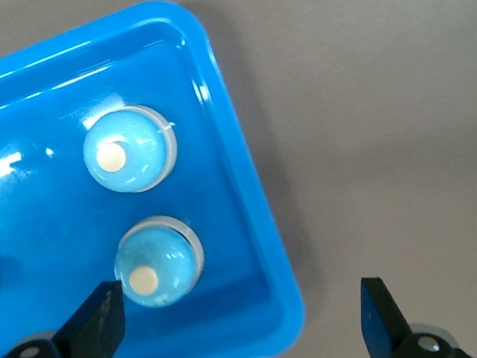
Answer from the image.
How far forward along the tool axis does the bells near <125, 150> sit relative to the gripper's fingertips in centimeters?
10.5 centimetres
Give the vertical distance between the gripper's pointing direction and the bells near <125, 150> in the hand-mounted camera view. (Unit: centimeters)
Up: 4.1 centimetres
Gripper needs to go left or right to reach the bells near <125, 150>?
Left
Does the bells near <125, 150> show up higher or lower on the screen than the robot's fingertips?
Higher
